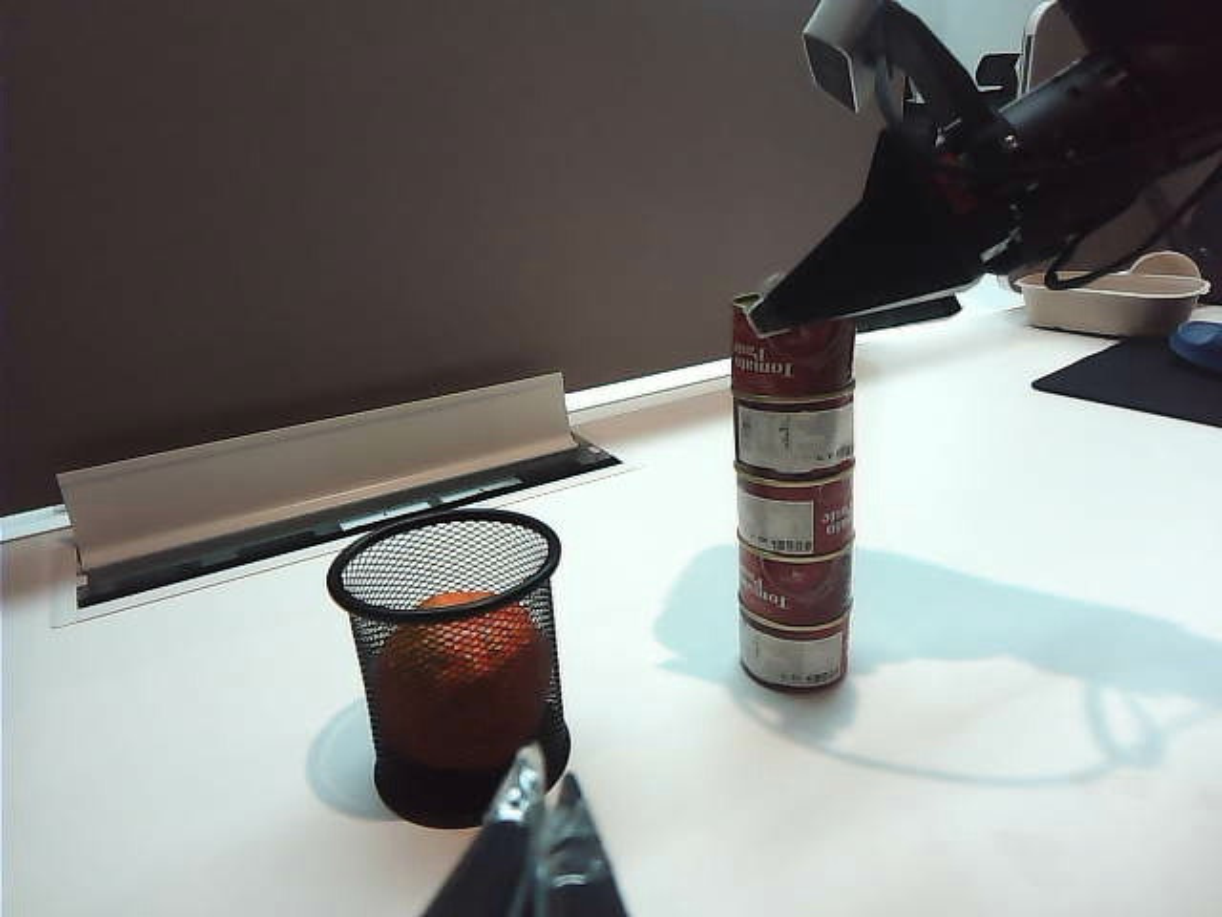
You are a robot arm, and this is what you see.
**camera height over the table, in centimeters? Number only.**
25.5

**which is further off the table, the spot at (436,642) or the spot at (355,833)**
spot at (436,642)

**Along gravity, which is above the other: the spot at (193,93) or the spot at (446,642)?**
spot at (193,93)

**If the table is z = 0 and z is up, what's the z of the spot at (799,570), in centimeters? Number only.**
6.4

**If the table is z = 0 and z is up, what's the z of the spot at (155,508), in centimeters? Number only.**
1.6

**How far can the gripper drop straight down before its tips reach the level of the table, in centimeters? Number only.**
18.5

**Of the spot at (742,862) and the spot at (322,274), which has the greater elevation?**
spot at (322,274)

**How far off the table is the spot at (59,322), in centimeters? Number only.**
14.5

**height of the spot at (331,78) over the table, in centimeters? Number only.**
28.7

